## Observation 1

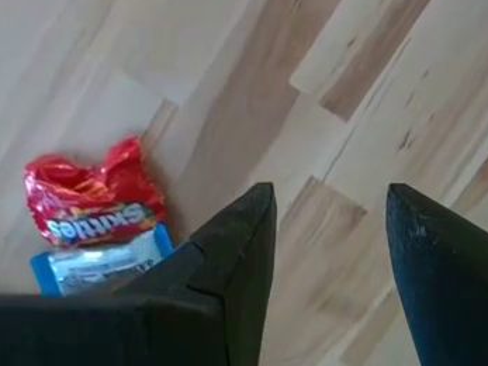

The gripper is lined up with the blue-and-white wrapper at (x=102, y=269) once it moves 12.3cm to the left and 11.4cm down.
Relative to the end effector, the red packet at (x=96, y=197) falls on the left.
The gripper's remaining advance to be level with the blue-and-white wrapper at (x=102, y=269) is 12.5cm.
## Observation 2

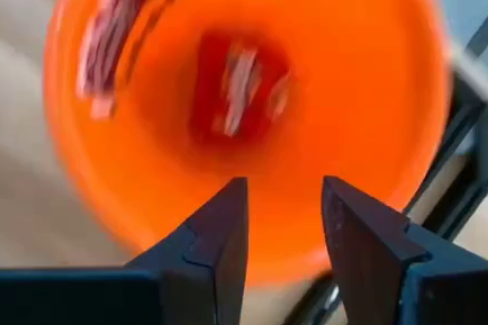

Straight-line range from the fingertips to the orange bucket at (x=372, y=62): 11.3cm.
